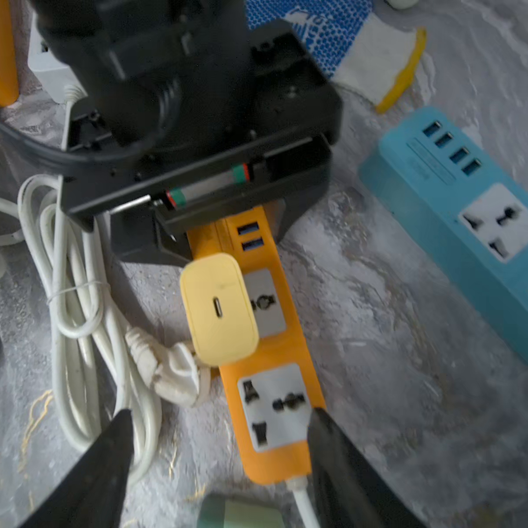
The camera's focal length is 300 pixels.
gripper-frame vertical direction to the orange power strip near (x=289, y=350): down
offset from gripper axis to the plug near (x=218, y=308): 4 millimetres left, 16 millimetres up
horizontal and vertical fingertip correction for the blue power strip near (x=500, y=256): 152 millimetres right, 16 millimetres up
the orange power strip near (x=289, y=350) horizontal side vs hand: right
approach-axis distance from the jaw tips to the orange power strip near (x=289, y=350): 57 millimetres
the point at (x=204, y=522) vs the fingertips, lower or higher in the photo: lower
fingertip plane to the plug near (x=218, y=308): 40 millimetres
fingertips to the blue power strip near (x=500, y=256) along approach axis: 86 millimetres
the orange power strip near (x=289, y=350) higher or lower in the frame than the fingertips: higher
